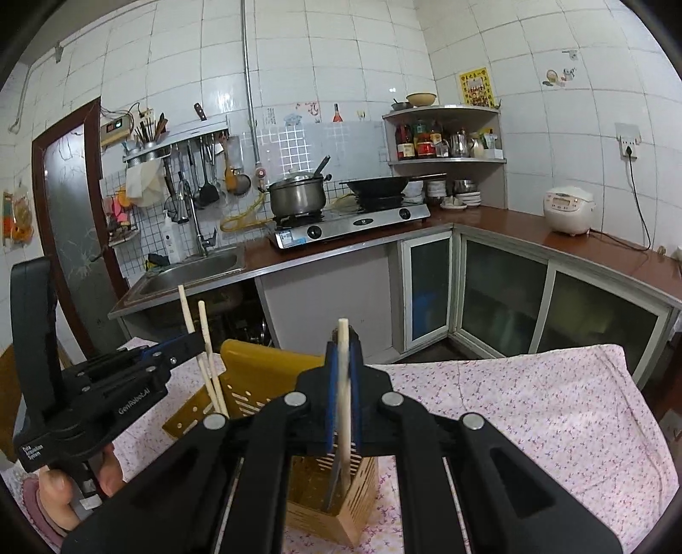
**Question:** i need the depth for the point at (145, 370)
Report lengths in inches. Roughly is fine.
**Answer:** approx. 5 in

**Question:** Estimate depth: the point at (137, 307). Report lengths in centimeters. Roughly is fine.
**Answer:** approx. 72 cm

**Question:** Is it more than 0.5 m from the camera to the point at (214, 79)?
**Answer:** yes

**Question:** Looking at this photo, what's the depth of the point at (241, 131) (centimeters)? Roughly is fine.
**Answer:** approx. 116 cm

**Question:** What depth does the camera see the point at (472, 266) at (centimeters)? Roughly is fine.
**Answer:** approx. 115 cm

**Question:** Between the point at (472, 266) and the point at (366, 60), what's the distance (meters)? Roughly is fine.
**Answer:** approx. 1.45 m

